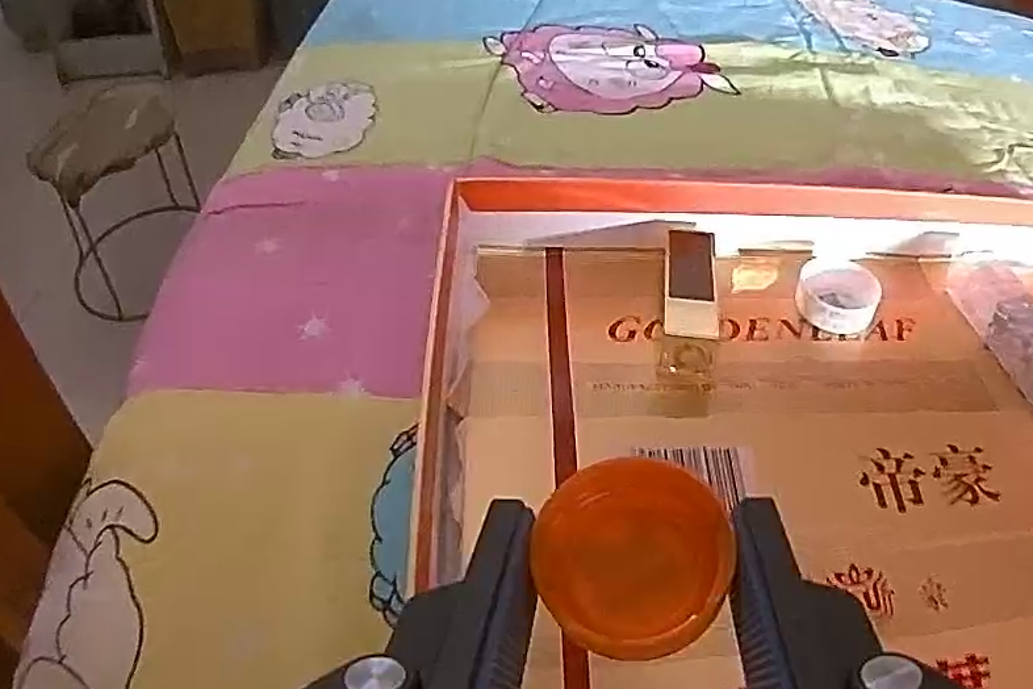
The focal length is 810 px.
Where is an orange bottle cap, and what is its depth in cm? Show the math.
Pixel: (632, 543)
Endpoints: (632, 458), (632, 659)
Size in the image = 659 - 458 = 201 px
Real size ≈ 3.1 cm
Distance from the camera = focal length · real size / size in the image = 810 · 3.1 / 201 = 12.5 cm
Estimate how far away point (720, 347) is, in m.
0.270
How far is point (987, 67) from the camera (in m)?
0.487
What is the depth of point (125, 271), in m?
1.158
